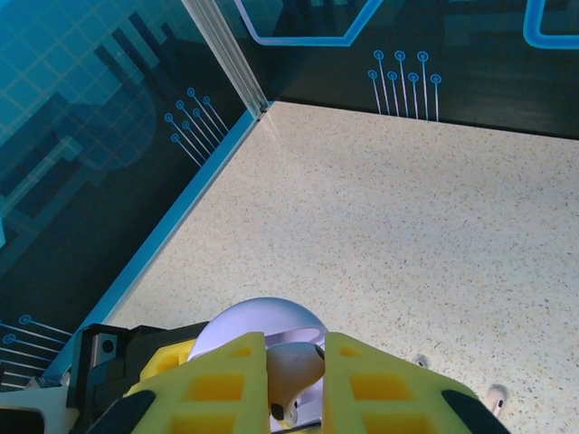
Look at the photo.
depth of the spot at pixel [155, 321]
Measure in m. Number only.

0.612

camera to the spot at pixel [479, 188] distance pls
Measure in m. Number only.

0.522

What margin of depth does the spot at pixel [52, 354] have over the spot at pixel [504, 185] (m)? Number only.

0.153

